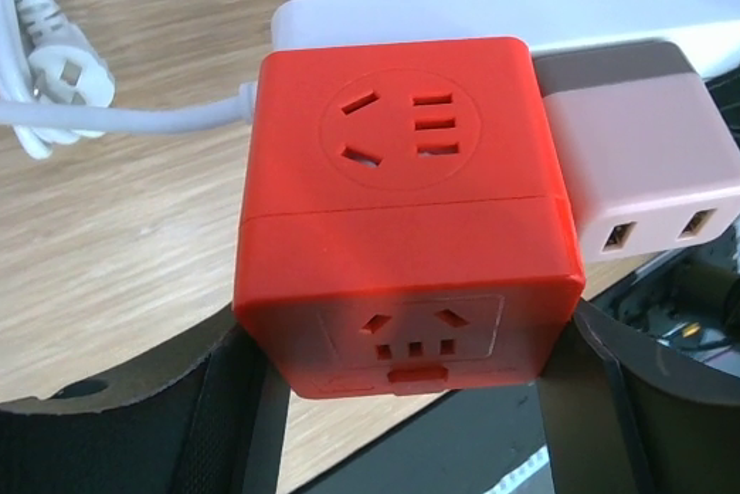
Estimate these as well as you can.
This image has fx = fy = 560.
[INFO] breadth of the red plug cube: 6 cm
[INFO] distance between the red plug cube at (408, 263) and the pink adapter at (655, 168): 6 cm
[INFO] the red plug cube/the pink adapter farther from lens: The pink adapter
